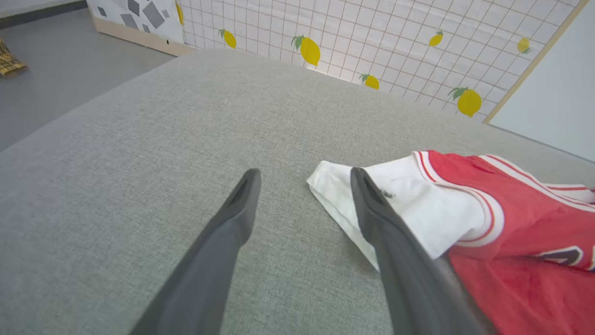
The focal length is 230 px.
the spot at <95, 52> or the spot at <440, 43> in front	the spot at <440, 43>
the lemon-printed grid wall near <372, 37> or the spot at <377, 298> in front	the spot at <377, 298>
the spot at <539, 48> or the spot at <492, 296> in front	the spot at <492, 296>
the spot at <534, 72> or the spot at <287, 144> in front	the spot at <287, 144>
the spot at <287, 144> distance from the lemon-printed grid wall near <372, 37>	0.69 m
